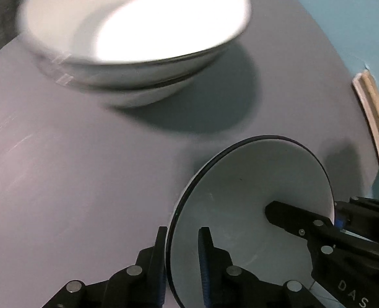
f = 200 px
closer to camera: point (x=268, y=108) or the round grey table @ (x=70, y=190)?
the round grey table @ (x=70, y=190)
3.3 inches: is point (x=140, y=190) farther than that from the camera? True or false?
true
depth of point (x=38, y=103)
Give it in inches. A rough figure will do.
4 inches
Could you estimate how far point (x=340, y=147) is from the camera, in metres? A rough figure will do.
0.18 metres
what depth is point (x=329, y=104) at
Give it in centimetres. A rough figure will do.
18 centimetres
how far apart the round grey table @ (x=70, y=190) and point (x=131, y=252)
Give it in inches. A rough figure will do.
2 inches
